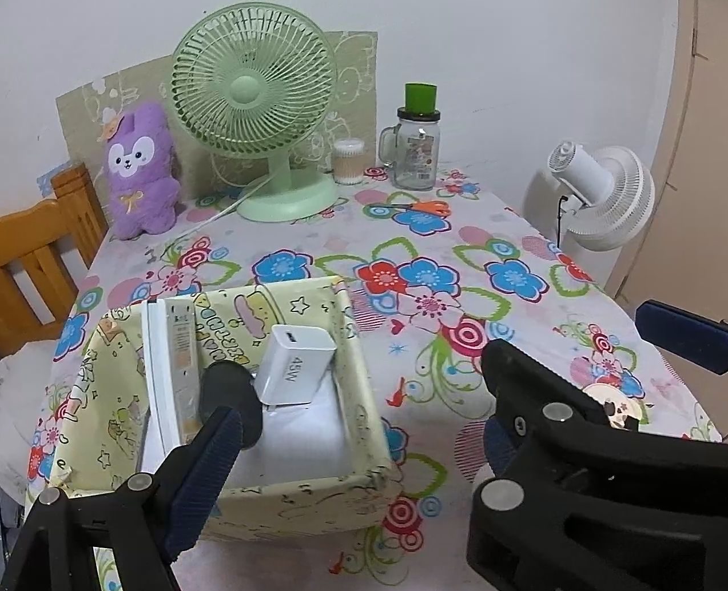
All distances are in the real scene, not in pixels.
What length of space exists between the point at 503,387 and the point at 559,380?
0.67 inches

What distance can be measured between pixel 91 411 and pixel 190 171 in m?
0.522

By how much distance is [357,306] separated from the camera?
370 millimetres

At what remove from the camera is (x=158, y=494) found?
6.3cm

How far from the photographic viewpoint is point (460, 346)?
32.8cm

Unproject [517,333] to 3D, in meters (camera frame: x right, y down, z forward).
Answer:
(0.159, 0.038, 0.340)

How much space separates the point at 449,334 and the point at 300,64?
0.348 metres

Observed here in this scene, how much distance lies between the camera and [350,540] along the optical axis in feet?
0.642

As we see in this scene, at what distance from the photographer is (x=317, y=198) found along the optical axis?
0.533 metres

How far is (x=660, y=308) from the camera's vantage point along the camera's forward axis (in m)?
0.112

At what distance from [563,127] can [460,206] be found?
52.0cm

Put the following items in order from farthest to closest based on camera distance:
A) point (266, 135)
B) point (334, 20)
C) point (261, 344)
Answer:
point (334, 20)
point (266, 135)
point (261, 344)

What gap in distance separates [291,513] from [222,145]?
43.2 cm

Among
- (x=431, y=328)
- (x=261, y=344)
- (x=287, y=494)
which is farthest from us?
(x=431, y=328)

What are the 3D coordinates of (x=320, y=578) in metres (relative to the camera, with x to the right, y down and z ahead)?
(-0.028, 0.184, 0.174)

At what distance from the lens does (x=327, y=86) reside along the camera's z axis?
1.247ft

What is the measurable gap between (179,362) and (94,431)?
8.2 cm

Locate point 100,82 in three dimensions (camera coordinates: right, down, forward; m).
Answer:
(-0.450, -0.380, 0.393)

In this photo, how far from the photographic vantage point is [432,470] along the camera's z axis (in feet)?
0.774

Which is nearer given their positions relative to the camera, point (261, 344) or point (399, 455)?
point (399, 455)

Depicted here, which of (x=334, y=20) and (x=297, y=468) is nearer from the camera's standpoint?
(x=297, y=468)

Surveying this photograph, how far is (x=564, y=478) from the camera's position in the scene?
0.050 metres
